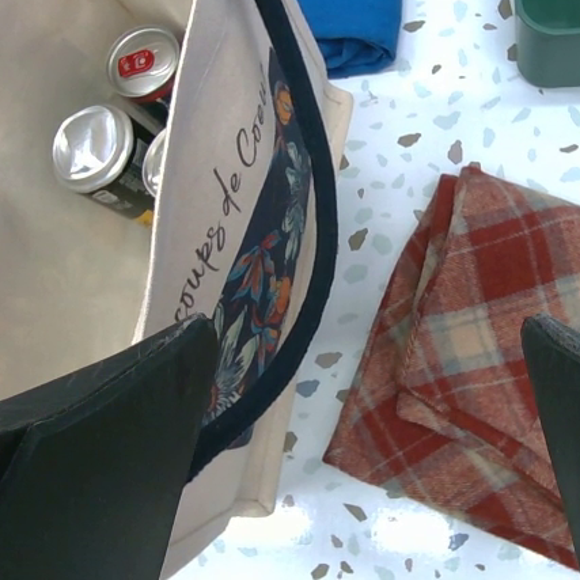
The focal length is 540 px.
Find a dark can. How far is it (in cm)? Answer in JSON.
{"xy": [99, 144], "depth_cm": 30.8}
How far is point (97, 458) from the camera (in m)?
0.086
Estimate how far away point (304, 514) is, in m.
0.385
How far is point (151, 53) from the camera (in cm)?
33.6
